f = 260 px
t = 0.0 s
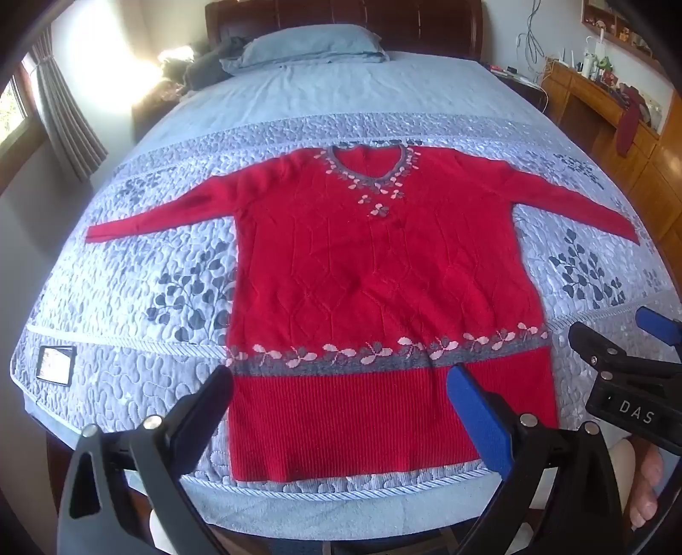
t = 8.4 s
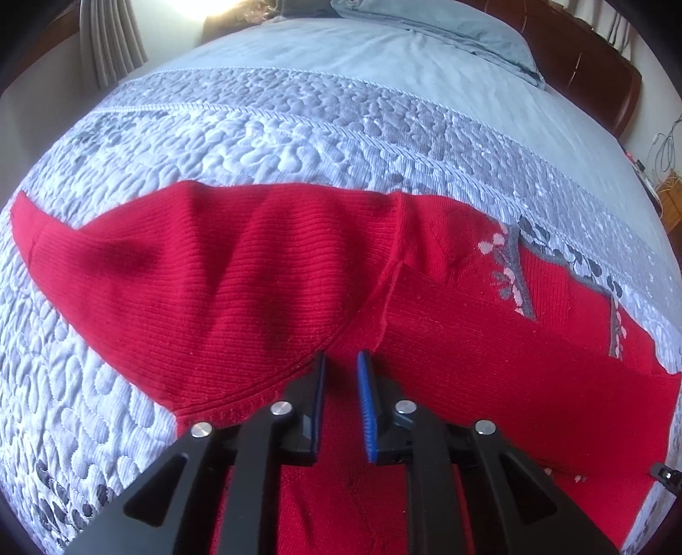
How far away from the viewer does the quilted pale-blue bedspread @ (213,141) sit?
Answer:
The quilted pale-blue bedspread @ (213,141) sits 7.6 in from the camera.
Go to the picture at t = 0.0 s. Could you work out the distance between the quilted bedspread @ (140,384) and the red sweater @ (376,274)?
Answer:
The actual distance between the quilted bedspread @ (140,384) and the red sweater @ (376,274) is close to 13.2 in.
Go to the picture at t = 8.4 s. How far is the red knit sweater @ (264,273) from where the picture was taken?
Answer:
The red knit sweater @ (264,273) lies at roughly 5.3 in from the camera.
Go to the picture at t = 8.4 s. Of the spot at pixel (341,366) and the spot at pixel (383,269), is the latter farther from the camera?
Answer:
yes
